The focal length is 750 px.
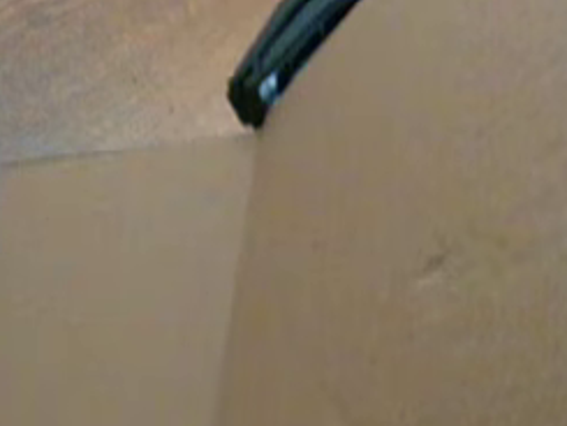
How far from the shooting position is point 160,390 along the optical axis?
181 mm

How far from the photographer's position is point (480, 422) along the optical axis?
104mm

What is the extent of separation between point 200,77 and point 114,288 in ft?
0.855

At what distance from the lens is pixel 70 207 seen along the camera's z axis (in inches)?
9.59

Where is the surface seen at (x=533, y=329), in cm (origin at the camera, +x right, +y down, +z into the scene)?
(3.5, 1.6, 10.3)

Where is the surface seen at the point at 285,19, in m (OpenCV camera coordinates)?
(0.001, -0.059, 0.235)

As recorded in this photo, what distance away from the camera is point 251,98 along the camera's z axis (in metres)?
0.226

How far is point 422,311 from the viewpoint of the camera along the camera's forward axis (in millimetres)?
126

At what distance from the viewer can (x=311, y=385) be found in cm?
14.4

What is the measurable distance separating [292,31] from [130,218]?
74 millimetres

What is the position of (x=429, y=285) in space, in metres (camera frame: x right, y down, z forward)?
(0.025, 0.013, 0.127)

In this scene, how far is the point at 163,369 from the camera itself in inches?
7.28

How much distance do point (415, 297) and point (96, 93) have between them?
281mm

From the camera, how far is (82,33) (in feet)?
1.242

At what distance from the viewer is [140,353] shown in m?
0.192

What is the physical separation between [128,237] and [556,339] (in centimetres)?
14.9
